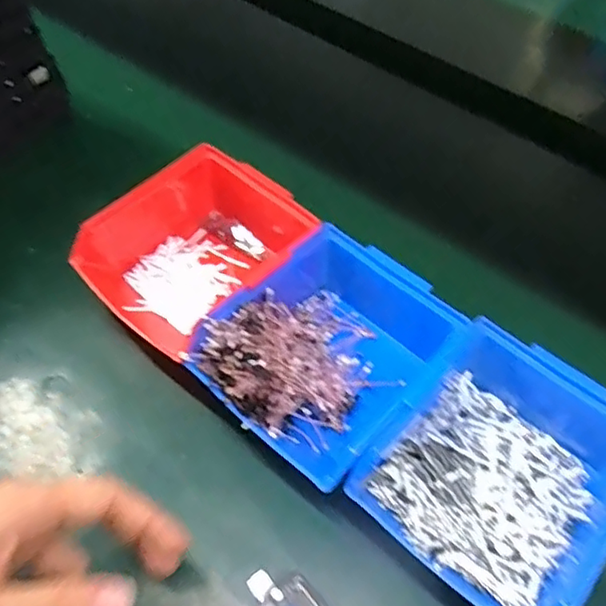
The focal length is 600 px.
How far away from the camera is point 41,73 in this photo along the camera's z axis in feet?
1.65

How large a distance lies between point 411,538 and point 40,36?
1.545 feet

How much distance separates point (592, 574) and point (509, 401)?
0.13 m

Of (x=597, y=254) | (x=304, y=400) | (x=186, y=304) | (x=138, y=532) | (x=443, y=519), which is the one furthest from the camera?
(x=597, y=254)

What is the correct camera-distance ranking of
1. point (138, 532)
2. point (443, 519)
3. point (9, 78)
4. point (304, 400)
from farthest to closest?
point (9, 78), point (304, 400), point (443, 519), point (138, 532)

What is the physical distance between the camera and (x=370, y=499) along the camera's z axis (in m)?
0.34

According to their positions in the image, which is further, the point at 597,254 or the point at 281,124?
the point at 281,124

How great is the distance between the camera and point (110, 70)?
1.843ft

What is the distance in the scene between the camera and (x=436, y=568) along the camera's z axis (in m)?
0.31

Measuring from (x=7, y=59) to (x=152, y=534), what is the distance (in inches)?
15.22

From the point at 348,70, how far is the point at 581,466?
518 mm

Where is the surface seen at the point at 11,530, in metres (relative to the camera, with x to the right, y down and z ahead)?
(-0.126, 0.098, 0.259)

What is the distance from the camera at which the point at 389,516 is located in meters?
0.33

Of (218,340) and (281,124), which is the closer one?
(218,340)

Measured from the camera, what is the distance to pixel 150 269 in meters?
0.45

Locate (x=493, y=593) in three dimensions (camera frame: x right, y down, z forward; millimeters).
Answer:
(101, 153, 316)

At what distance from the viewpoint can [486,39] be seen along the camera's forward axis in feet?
3.39

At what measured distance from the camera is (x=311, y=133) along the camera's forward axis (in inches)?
29.88

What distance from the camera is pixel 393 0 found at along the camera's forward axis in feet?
3.22

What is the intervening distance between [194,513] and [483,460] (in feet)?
0.59

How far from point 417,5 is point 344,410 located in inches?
33.20

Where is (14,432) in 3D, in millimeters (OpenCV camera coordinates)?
(-186, 83, 386)
